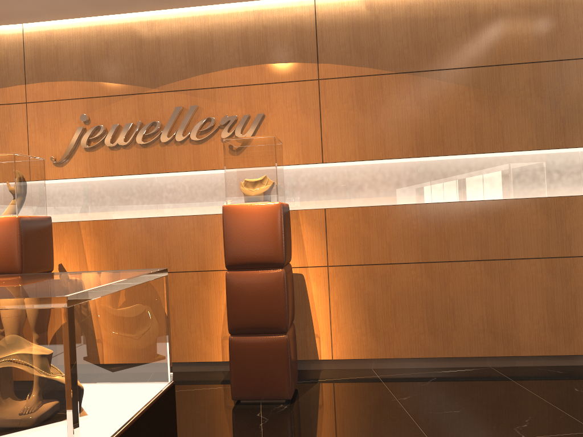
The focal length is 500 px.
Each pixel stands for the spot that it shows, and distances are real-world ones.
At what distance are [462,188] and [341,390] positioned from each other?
198 centimetres

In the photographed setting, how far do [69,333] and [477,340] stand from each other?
3.96 metres

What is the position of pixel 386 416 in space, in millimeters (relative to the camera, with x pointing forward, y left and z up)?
(3413, -641, -1341)

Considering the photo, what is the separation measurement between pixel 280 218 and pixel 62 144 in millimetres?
2425

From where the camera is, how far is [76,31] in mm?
4742

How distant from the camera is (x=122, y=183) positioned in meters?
4.70

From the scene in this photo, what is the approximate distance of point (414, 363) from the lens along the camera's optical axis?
176 inches

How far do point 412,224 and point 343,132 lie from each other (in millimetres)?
1011

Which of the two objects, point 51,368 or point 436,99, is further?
point 436,99

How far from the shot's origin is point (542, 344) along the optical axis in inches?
169

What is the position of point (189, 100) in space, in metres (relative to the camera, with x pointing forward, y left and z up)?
(4.62, 0.93, 1.08)

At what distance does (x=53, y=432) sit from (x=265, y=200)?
9.10ft

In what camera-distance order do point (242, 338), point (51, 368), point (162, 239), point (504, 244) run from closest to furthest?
point (51, 368) < point (242, 338) < point (504, 244) < point (162, 239)

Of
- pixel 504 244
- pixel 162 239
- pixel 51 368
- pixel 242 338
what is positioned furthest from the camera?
pixel 162 239

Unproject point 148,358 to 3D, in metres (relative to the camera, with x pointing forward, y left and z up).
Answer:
(1.48, 0.42, -0.41)

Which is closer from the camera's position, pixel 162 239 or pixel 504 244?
pixel 504 244

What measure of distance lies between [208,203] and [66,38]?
81.6 inches

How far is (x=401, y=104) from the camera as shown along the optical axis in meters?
4.41

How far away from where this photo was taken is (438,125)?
4380 mm

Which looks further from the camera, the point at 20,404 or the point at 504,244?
the point at 504,244

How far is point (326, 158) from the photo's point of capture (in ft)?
14.7

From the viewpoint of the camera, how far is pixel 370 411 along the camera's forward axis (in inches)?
139

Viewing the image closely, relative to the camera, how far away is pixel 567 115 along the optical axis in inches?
168
